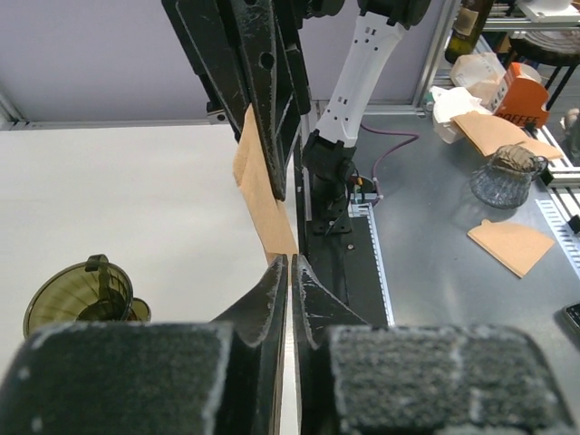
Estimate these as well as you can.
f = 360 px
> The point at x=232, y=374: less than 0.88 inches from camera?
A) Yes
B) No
B) No
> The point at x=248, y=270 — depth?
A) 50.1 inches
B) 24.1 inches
B) 24.1 inches
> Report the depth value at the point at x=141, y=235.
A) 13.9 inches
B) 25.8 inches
B) 25.8 inches
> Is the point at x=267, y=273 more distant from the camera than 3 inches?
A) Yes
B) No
A) Yes
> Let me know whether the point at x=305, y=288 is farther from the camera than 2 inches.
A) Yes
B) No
A) Yes
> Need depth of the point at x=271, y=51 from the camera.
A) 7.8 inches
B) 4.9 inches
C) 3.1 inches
A) 7.8 inches
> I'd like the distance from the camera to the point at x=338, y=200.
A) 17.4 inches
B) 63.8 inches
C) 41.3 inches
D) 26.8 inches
D) 26.8 inches
